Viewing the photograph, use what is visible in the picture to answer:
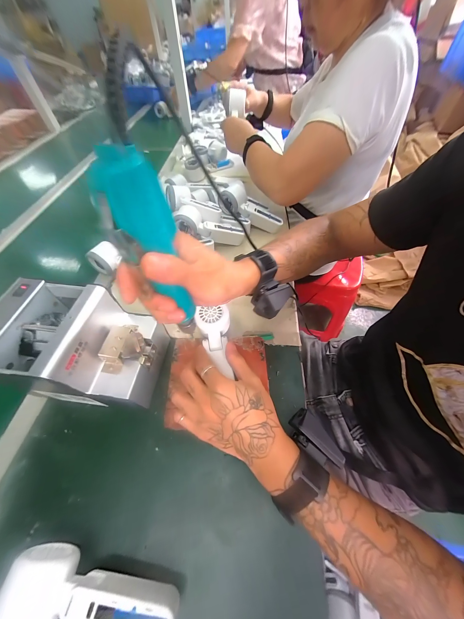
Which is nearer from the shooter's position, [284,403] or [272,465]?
[272,465]

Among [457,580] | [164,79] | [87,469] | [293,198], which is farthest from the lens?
[164,79]

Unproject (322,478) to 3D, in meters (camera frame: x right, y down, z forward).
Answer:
(0.095, 0.178, 0.221)

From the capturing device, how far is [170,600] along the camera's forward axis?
0.205 meters

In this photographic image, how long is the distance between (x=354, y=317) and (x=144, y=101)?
72.82 inches

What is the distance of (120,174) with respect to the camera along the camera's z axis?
120 mm

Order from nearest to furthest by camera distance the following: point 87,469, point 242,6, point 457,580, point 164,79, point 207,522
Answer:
point 457,580 → point 207,522 → point 87,469 → point 242,6 → point 164,79

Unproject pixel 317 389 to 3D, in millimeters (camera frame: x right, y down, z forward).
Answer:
(179, 166, 440)

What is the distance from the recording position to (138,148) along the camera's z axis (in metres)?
1.206

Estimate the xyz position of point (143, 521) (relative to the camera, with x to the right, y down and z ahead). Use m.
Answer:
(-0.107, 0.255, 0.253)

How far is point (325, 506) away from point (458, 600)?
0.369 ft

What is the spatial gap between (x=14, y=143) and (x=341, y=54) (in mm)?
1296

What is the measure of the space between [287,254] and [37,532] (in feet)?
1.528

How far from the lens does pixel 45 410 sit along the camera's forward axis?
31.3cm

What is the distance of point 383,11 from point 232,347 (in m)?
0.661

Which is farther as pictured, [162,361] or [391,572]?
[162,361]

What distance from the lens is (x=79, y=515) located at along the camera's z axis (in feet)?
0.832

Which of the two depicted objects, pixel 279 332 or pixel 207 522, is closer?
pixel 207 522

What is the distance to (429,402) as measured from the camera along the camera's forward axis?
0.263 meters

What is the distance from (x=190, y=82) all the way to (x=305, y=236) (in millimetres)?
1306

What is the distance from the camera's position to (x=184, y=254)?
19.8 cm

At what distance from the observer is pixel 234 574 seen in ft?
0.766

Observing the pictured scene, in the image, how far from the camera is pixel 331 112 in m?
0.384
